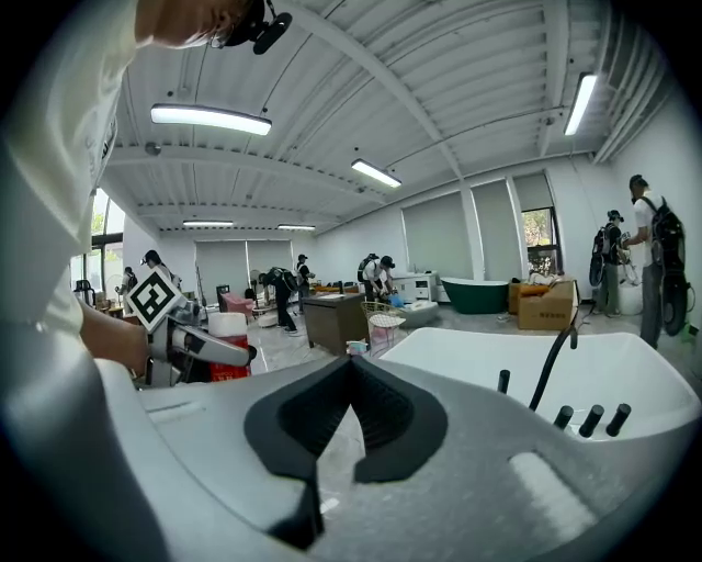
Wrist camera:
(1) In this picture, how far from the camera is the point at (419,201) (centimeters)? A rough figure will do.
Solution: I'd estimate 341 cm.
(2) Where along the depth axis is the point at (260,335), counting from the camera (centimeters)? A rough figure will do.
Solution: 279 cm from the camera.
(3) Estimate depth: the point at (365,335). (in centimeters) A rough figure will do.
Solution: 188 cm from the camera.
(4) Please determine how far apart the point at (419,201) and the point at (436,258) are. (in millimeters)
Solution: Close to 1343 mm.
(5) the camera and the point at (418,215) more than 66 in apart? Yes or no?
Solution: Yes.
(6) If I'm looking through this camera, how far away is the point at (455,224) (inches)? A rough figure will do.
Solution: I'd estimate 118 in.
